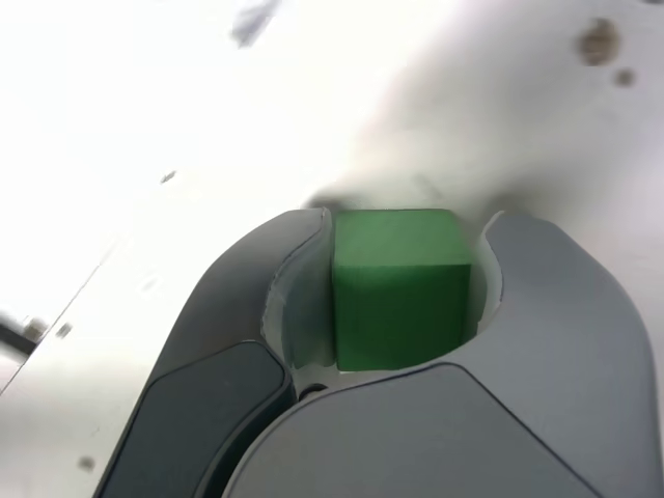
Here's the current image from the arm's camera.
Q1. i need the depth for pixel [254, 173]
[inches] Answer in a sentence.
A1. Relative to the camera, pixel [254, 173] sits at a depth of 5.8 inches.

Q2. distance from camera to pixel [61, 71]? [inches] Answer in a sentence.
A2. The camera sees pixel [61, 71] at a depth of 5.3 inches.

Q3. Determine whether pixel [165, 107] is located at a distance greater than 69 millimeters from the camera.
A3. yes

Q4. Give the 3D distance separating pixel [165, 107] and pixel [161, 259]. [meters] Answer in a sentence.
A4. Taking depth into account, pixel [165, 107] and pixel [161, 259] are 0.062 meters apart.

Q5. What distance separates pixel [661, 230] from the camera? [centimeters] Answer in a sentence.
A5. Relative to the camera, pixel [661, 230] sits at a depth of 14.6 centimeters.

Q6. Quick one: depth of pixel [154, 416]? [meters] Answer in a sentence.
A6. Pixel [154, 416] has a depth from the camera of 0.065 meters.

